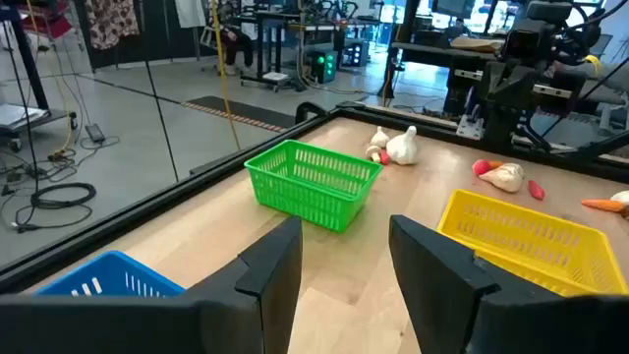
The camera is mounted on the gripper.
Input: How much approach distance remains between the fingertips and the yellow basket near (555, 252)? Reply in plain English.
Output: About 0.205 metres along the axis.
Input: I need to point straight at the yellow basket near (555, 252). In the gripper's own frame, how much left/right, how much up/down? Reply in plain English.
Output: Go 0.253 metres right and 0.139 metres down.
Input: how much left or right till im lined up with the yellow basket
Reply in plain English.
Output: Just about 0.253 metres right.
